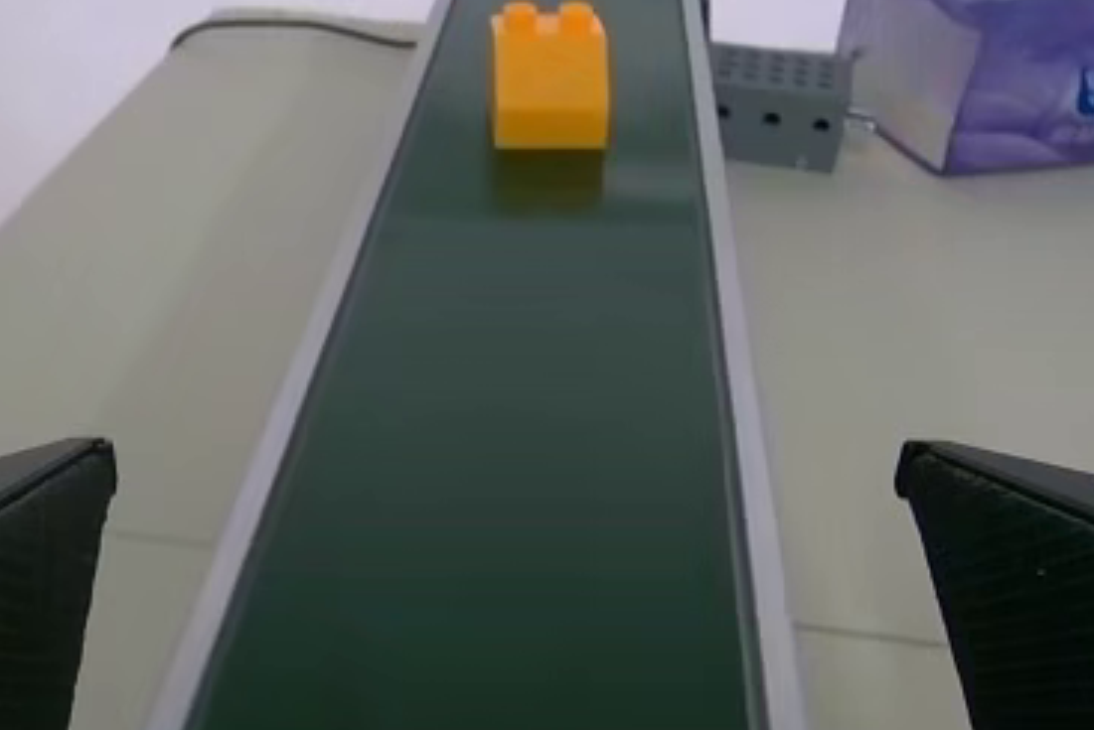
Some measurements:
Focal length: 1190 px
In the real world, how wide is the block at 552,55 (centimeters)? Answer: Approximately 2.9 centimeters
